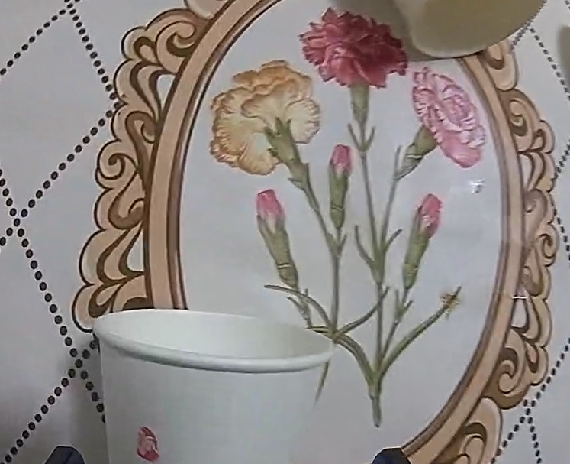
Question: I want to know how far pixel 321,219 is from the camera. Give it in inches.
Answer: roughly 7.6 in

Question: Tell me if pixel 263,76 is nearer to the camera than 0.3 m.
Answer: yes

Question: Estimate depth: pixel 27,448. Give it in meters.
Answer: roughly 0.157 m

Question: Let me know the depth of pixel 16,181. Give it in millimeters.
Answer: roughly 175 mm

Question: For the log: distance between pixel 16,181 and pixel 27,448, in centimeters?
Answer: roughly 11.3 cm

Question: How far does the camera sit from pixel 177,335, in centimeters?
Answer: roughly 16.7 cm

